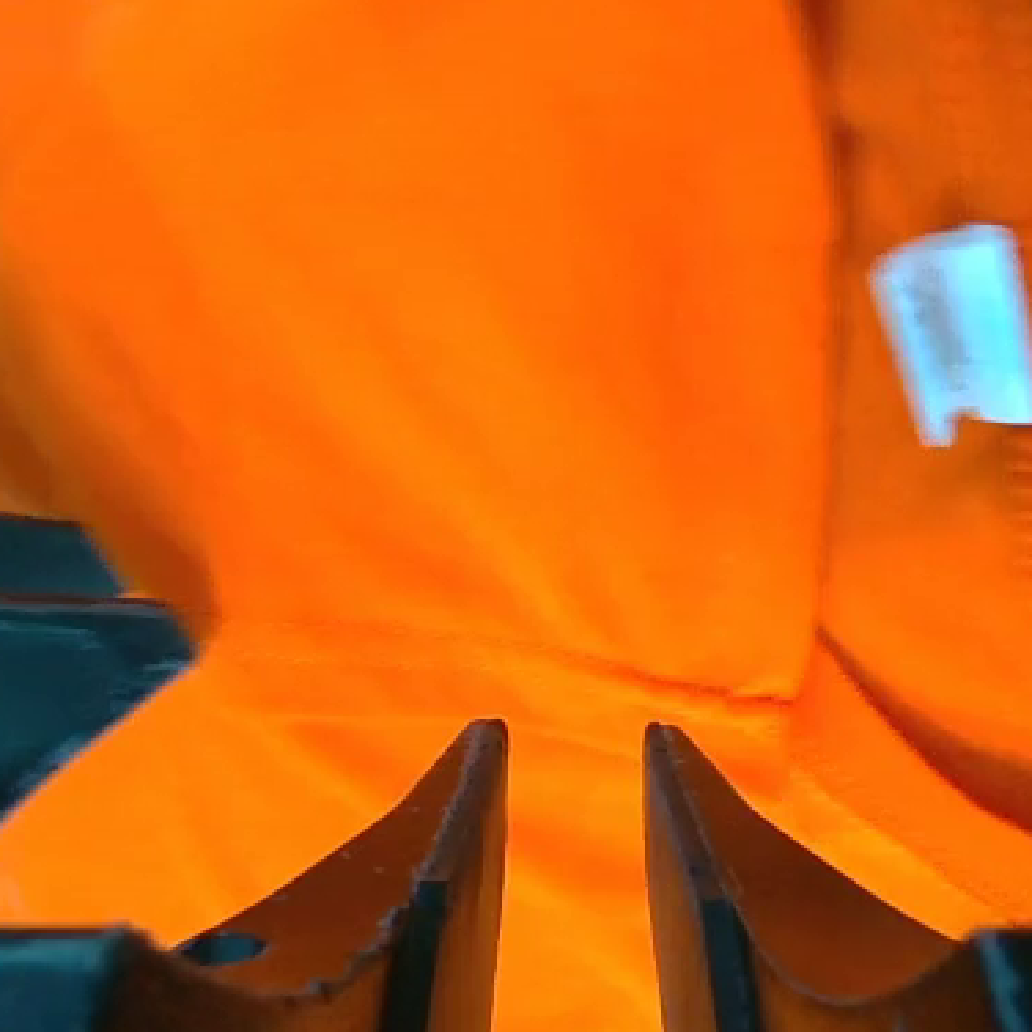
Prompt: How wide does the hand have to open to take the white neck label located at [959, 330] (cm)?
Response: Around 2 cm, I'd say.

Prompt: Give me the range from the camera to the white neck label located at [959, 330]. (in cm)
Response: 14 cm from the camera.

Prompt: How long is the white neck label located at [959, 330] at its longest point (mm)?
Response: Best guess, 25 mm.

